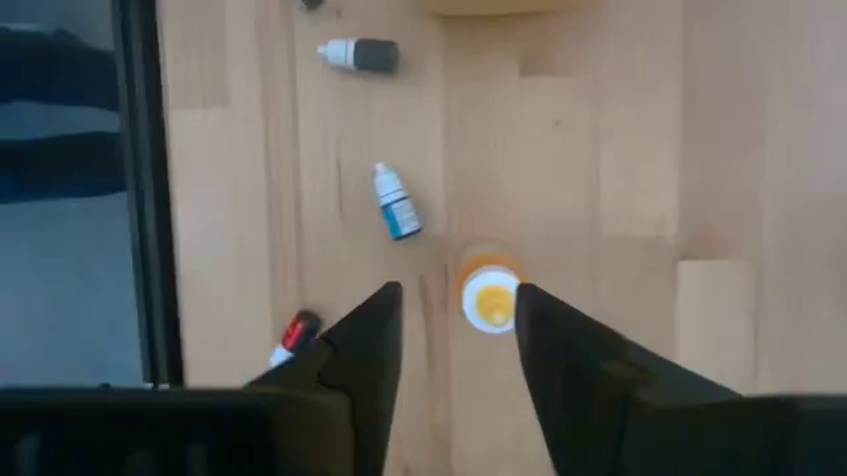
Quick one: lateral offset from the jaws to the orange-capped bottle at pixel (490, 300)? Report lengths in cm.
1.6 cm to the right.
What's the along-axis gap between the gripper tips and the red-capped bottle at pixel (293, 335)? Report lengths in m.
0.137 m.
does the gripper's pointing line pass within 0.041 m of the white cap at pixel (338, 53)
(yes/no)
No.
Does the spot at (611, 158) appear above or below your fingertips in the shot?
Above.
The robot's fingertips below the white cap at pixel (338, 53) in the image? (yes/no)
Yes.
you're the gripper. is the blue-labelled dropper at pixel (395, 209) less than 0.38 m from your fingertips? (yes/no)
Yes.
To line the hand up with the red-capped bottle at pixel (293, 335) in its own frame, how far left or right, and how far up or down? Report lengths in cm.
9.3 cm to the left and 9.8 cm down.
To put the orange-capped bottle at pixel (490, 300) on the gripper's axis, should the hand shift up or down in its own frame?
Down.
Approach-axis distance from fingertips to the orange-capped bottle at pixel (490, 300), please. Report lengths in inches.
2.2 in.
